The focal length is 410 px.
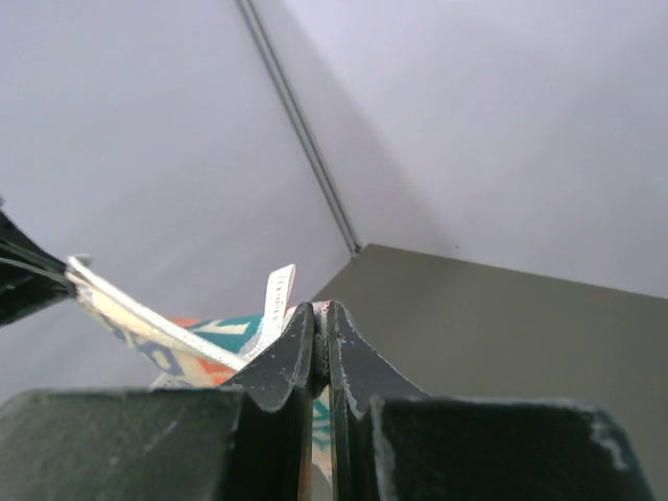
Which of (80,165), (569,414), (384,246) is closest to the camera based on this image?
(569,414)

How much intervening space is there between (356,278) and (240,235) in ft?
1.018

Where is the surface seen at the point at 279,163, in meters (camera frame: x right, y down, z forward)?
(-0.136, -0.226, 1.020)

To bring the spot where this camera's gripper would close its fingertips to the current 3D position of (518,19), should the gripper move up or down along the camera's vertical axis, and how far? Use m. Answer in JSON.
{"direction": "up", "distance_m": 0.356}

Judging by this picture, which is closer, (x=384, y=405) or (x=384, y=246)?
(x=384, y=405)

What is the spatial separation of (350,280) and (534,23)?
0.672m

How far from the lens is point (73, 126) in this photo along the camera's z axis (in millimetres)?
726

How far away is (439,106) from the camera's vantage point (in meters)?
0.749

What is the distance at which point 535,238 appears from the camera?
0.781 metres

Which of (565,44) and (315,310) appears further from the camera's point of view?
(565,44)

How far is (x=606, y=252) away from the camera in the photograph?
2.293 ft

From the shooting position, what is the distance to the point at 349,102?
0.897 meters

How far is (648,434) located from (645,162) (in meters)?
0.372

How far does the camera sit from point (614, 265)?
27.67 inches

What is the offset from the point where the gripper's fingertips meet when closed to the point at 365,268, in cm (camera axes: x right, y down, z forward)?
(8.7, 1.8, 92.1)

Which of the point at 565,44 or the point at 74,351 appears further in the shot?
the point at 74,351

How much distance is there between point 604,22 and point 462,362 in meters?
0.544

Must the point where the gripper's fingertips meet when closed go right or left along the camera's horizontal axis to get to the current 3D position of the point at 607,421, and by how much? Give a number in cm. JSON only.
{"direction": "right", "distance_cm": 2.6}

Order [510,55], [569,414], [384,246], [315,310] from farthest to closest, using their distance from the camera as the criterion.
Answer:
[384,246] > [510,55] > [315,310] > [569,414]

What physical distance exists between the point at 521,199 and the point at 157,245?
73.2 centimetres

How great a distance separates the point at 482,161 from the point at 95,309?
68.5 cm

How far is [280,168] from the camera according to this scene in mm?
1025

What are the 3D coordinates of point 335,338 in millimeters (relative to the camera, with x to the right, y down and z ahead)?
(0, 21, 104)

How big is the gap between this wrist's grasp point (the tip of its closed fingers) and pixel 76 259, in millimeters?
227

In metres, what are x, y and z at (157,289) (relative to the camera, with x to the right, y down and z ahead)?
(-0.380, 0.076, 0.875)

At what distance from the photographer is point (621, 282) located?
712 millimetres

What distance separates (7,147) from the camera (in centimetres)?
67.2
